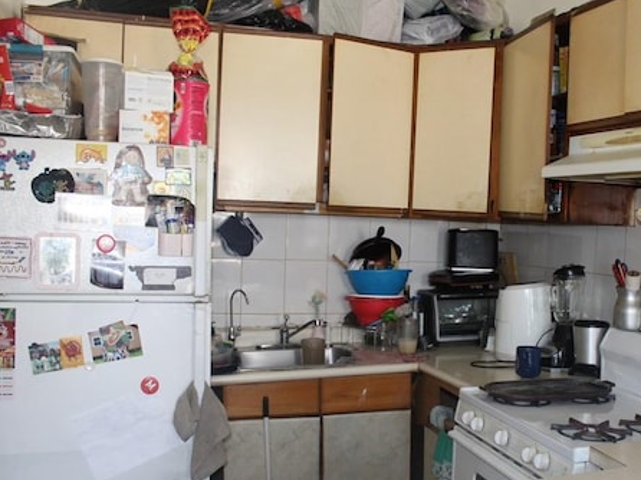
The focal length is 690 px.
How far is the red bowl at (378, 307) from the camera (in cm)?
310.5
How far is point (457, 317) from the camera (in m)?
3.070
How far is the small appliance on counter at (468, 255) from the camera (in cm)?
320.5
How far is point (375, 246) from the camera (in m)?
3.176
